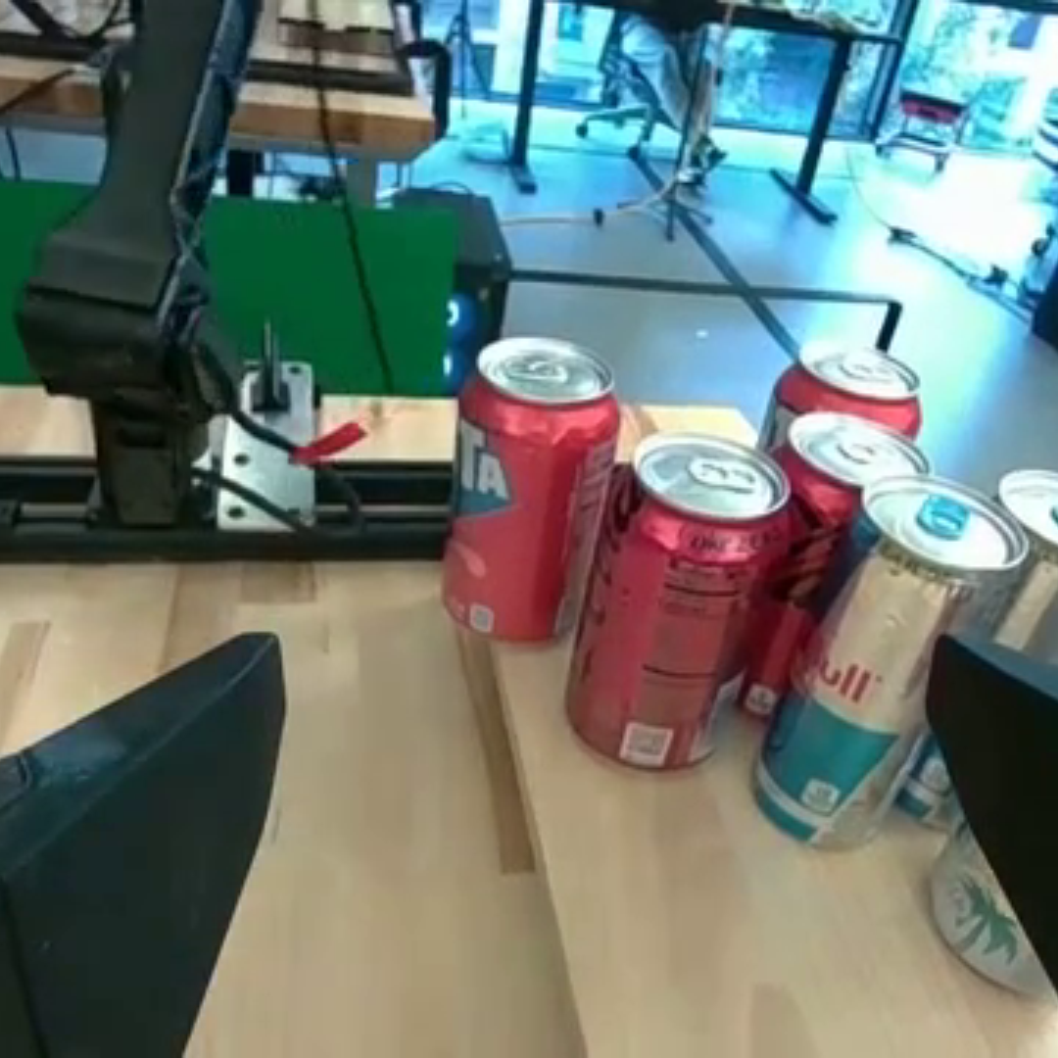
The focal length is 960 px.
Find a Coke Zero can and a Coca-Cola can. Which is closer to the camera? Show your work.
Coke Zero can: at (536, 409), depth ≈ 35.7 cm
Coca-Cola can: at (700, 489), depth ≈ 31.5 cm
Comparison: 31.5 < 35.7
Closer to the camera: Coca-Cola can
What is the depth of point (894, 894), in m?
0.338
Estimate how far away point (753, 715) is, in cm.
38.9
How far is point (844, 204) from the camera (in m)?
4.493
